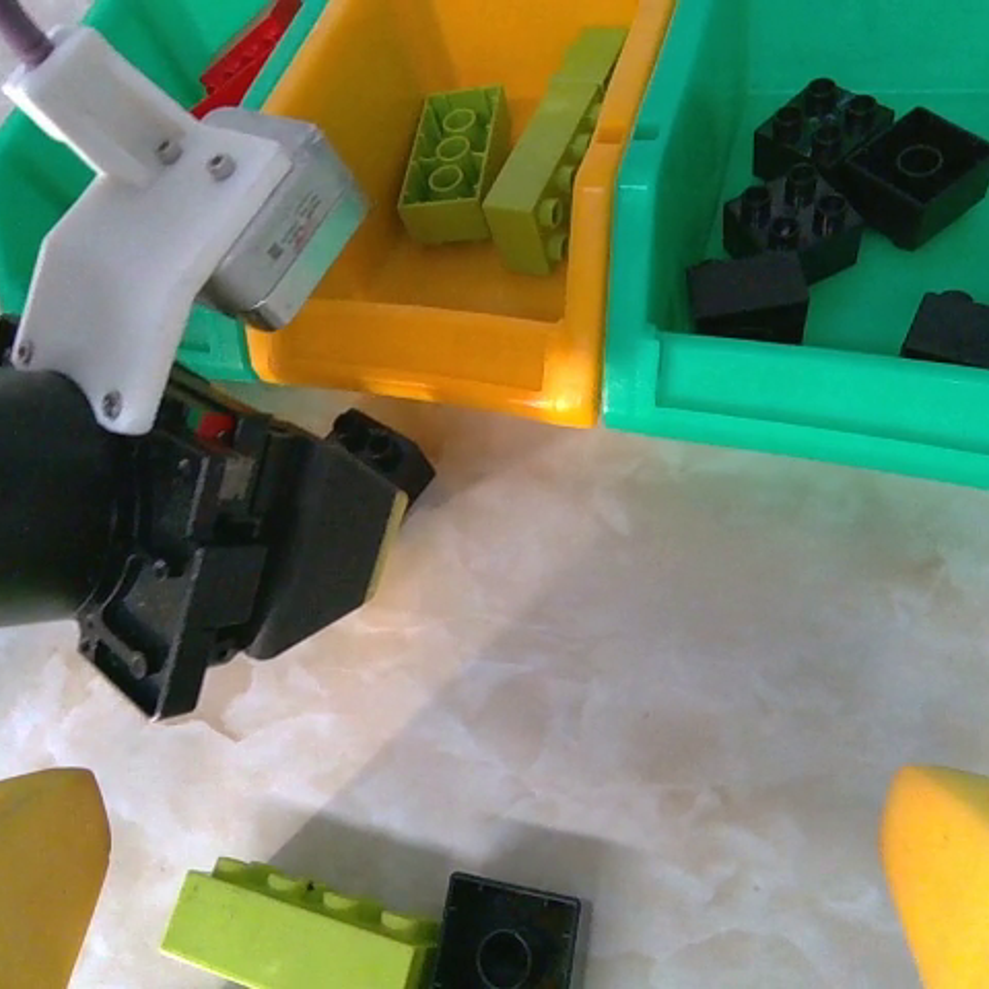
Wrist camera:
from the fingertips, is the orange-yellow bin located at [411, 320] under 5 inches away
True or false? false
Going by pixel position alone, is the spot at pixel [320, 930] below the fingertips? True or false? true
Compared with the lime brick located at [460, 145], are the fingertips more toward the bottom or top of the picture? bottom
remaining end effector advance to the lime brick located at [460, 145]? 27 centimetres
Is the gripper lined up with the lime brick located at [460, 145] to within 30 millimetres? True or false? false
